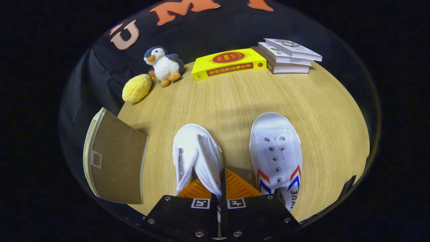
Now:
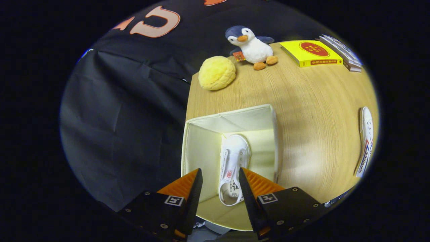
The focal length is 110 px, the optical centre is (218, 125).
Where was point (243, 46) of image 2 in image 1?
[153, 65]
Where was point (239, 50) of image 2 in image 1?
[153, 69]
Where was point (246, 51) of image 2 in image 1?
[155, 70]
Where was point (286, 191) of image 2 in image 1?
on the gripper
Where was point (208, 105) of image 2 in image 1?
[125, 114]
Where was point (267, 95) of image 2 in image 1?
[154, 108]
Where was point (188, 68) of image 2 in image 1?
hidden
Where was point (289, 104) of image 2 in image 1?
[163, 115]
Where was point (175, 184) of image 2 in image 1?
on the gripper
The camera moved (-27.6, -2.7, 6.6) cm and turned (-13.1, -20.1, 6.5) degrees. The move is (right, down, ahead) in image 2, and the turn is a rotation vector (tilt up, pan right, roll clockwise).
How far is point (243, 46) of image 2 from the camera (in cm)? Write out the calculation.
In image 1: (153, 65)
Lens distortion: too large to triangulate
Depth by eye ≈ 28.9 cm
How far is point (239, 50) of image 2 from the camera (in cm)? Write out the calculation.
In image 1: (153, 69)
Lens distortion: too large to triangulate
Depth by eye ≈ 31.9 cm
